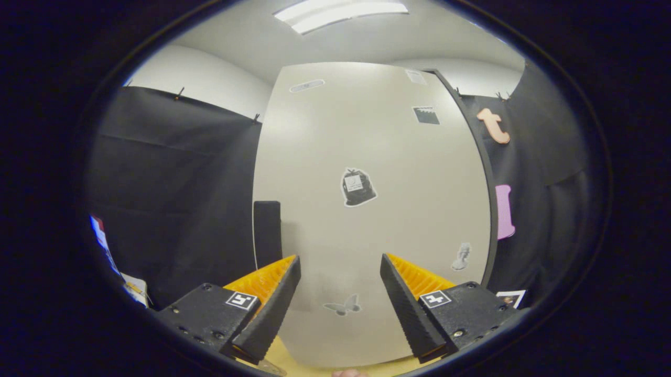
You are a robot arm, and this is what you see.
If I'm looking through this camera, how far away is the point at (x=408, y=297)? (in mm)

~72 mm.

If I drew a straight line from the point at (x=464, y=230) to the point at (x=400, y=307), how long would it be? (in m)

~0.152 m.

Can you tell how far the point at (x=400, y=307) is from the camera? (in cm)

~7.7 cm.

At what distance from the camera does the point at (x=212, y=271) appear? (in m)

~0.527 m.

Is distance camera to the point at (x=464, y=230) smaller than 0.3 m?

Yes.

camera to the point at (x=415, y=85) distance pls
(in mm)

~217 mm.

